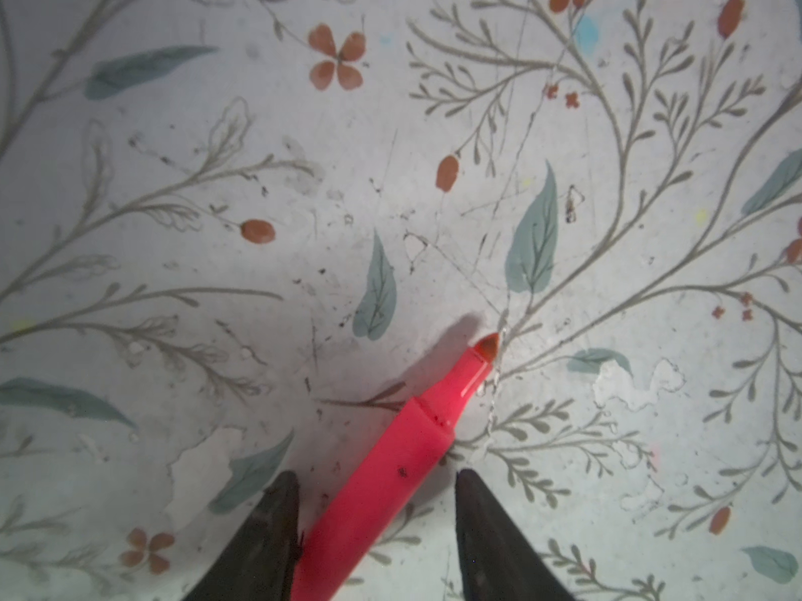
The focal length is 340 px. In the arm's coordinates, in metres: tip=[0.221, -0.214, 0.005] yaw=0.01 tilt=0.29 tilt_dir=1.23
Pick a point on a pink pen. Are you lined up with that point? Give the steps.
Pink pen: at (418, 432)
Where the gripper would land: (378, 491)
Error right in the image ~ 0.009 m
Error up in the image ~ 0.020 m
Image right, in the arm's axes = (cos(yaw), sin(yaw)) = (cos(0.01), sin(0.01)) = (1.000, 0.010)
Image up, in the arm's axes = (-sin(yaw), cos(yaw)) = (-0.010, 1.000)
Move = error right * image right + error up * image up = 0.009 * (1.000, 0.010) + 0.020 * (-0.010, 1.000) = (0.009, 0.020) m
New position = tip + move = (0.221, -0.214) + (0.009, 0.020) = (0.230, -0.194) m
Distance to move = sqrt(0.009**2 + 0.020**2) = 0.022 m
Lined up (within 0.02 m)? 0.022 >= 0.02, so no
